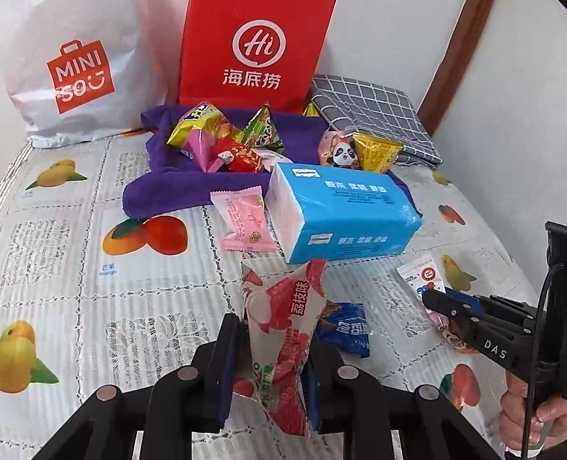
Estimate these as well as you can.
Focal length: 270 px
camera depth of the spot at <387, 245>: 285 millimeters
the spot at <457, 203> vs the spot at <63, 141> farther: the spot at <457, 203>
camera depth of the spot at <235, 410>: 145 millimeters
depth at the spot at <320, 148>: 394 millimeters
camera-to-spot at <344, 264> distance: 274 millimeters
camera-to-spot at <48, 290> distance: 158 millimeters
